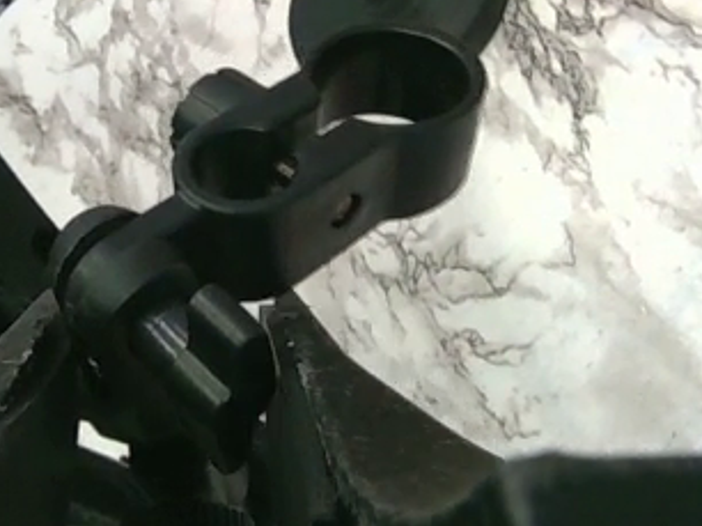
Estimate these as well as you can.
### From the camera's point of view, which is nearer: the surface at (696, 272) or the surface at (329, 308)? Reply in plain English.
Of the surface at (329, 308) and the surface at (696, 272), the one nearer the lens is the surface at (696, 272).

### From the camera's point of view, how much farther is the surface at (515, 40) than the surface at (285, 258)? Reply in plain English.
The extra depth of the surface at (515, 40) over the surface at (285, 258) is 26.5 centimeters.

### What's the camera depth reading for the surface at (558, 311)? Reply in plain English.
The camera is separated from the surface at (558, 311) by 35.5 centimeters.

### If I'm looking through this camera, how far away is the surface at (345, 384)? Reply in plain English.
The camera's distance to the surface at (345, 384) comes out to 10.1 centimeters.

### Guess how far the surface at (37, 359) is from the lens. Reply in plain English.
Seen from the camera, the surface at (37, 359) lies at a depth of 10.6 centimeters.

